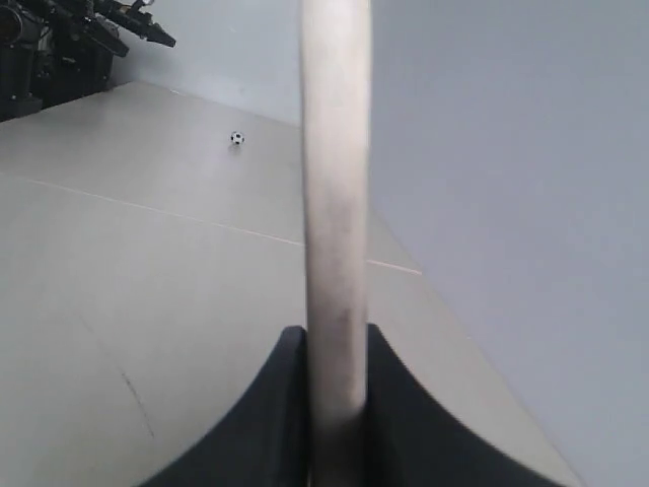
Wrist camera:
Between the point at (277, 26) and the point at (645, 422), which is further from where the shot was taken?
The point at (277, 26).
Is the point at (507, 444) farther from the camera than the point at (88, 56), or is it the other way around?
The point at (88, 56).
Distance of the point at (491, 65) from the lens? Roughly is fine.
0.71m.
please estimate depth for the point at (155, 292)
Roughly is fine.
0.49m.
